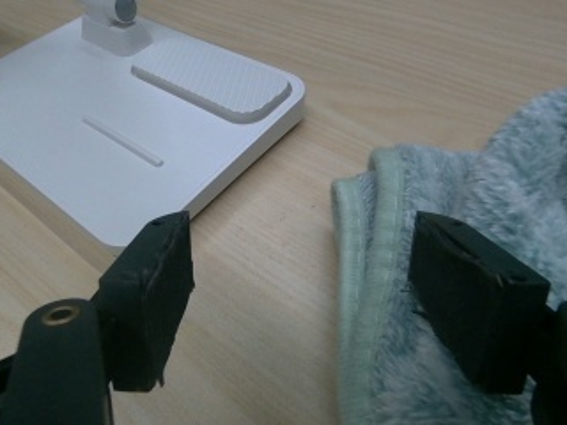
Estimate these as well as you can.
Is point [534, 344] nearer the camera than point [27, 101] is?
yes
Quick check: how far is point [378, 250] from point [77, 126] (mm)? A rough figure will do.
150 mm
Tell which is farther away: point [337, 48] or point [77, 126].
point [337, 48]
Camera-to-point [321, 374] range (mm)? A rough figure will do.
122 mm
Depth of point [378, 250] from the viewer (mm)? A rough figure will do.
110 mm
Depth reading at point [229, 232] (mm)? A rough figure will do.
156 mm
